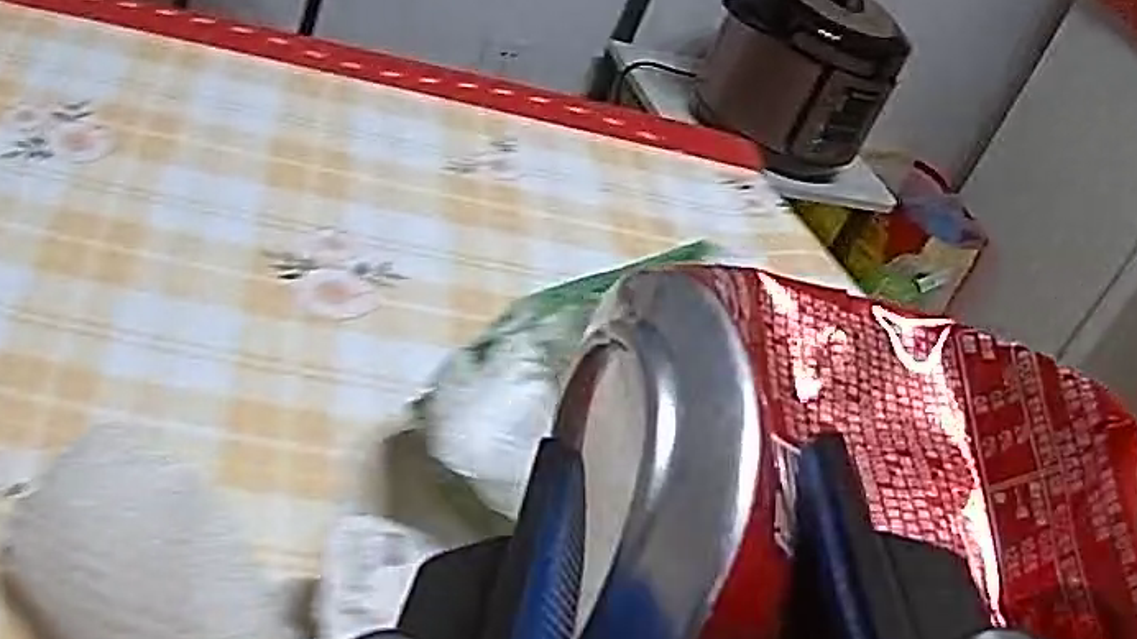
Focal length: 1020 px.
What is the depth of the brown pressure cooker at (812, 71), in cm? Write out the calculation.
Physical size: about 25.7 cm
Edge pixels: (722, 26), (882, 106)
Apparent size = sqrt((882 - 722)^2 + (106 - 26)^2) = 179 px
Distance from the camera = focal length * physical size / apparent size = 1020 * 25.7 / 179 = 146.4 cm
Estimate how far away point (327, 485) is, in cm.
38.3
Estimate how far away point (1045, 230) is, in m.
1.830
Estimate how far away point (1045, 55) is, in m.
1.873
